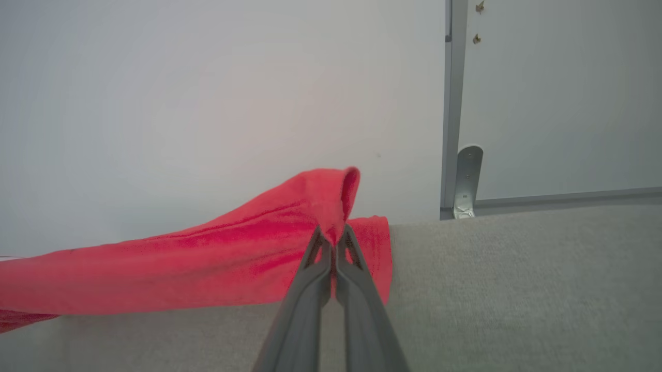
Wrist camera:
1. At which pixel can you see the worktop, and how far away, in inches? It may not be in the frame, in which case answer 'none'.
(517,290), 8 inches
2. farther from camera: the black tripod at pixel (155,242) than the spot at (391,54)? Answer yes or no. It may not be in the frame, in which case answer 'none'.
none
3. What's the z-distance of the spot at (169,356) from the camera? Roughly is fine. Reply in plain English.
Looking through the camera, the spot at (169,356) is about 9 inches away.
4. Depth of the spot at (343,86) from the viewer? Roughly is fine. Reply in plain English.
The z-distance from the camera to the spot at (343,86) is 13 inches.
